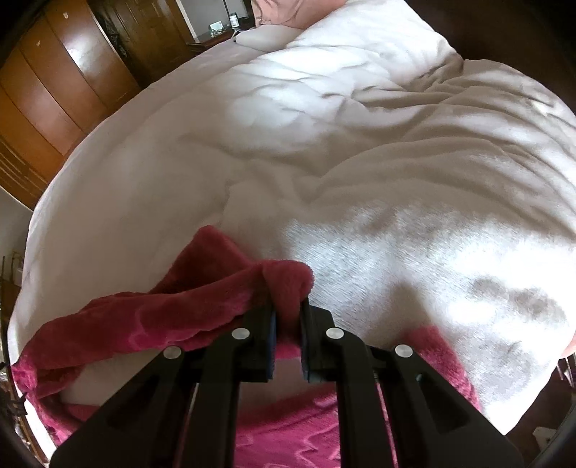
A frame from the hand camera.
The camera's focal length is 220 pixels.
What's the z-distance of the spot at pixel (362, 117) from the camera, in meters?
0.243 m.

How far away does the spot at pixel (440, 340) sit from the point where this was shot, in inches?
3.7 in.

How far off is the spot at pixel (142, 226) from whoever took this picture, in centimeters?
22.5 cm.

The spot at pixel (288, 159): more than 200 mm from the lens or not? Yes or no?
Yes.

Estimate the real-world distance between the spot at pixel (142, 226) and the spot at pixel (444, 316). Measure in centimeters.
29.8 cm.

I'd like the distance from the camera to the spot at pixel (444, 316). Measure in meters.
0.104 m.

